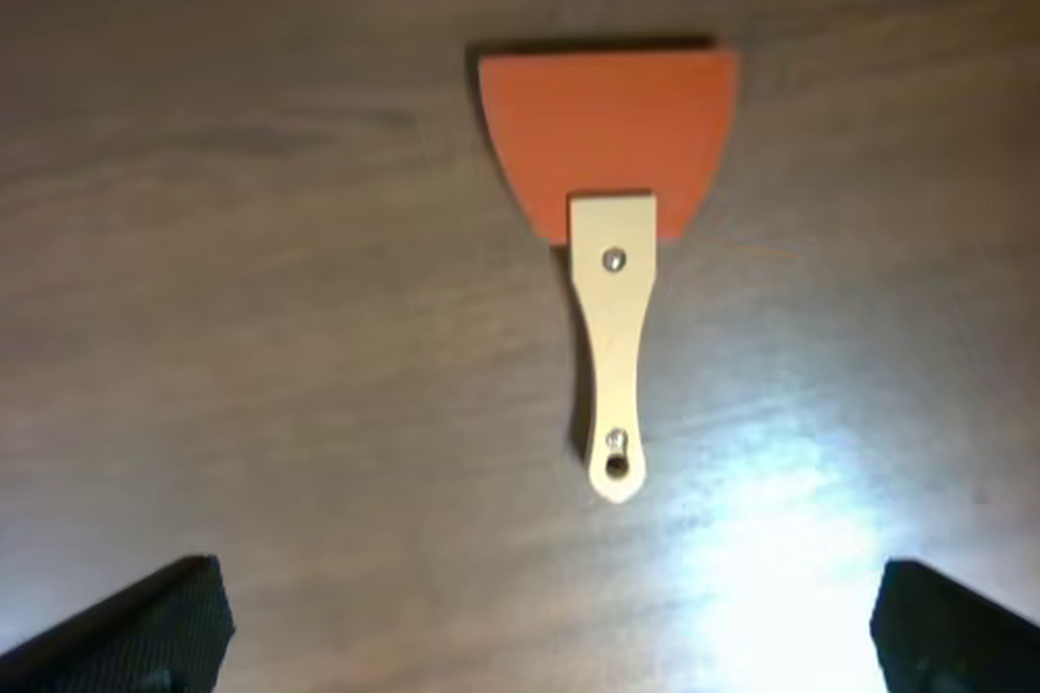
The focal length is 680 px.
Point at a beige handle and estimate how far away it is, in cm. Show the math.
Position in the image: (612, 234)
Opposite edges: (613, 196), (613, 500)
Size in the image = 500 - 196 = 304 px
Physical size ~ 12.8 cm
Distance from the camera = focal length * physical size / size in the image = 680 * 12.8 / 304 = 28.6 cm
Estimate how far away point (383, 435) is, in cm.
29.7
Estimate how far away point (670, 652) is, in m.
0.328
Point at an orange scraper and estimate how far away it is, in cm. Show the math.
Position in the image: (606, 119)
Opposite edges: (606, 53), (620, 501)
Size in the image = sqrt((620 - 606)**2 + (501 - 53)**2) = 448 px
Physical size ~ 18.2 cm
Distance from the camera = focal length * physical size / size in the image = 680 * 18.2 / 448 = 27.6 cm
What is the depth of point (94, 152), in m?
0.266
